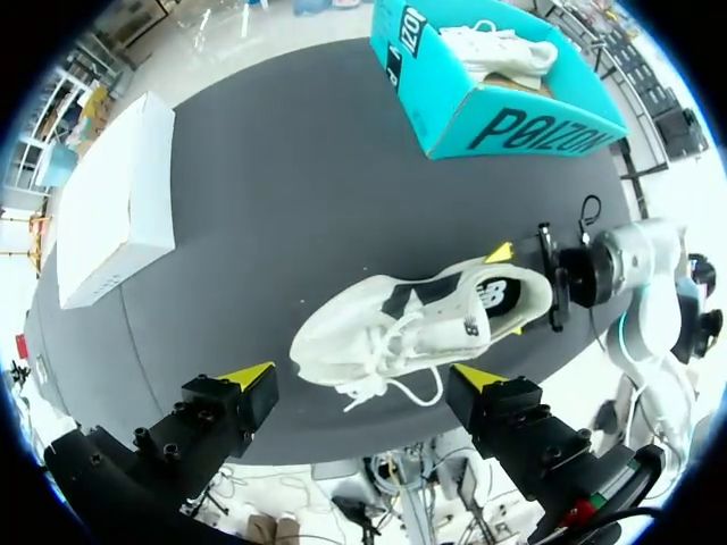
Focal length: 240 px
Q: Compute the depth of pixel [485, 300] in camera coordinates. No need to be exact.
A: The camera is 262 mm from pixel [485, 300].
Q: Pixel [550, 341] is further than pixel [328, 349] by how much? No need to be exact.
A: The gap is 77 mm.
Q: Where along the depth axis is pixel [348, 192], counting from the camera? No need to be exact.
A: 290 mm, roughly.
Q: From the camera, how far is pixel [160, 273]? No need to be exact.
A: Approximately 280 mm.
Q: What is the true 3D distance from pixel [550, 341] to pixel [311, 342]? No need to be exact.
A: Close to 383 mm.
Q: Checking: how far is pixel [348, 192] from pixel [328, 349]? No need to be exact.
A: Around 189 mm.
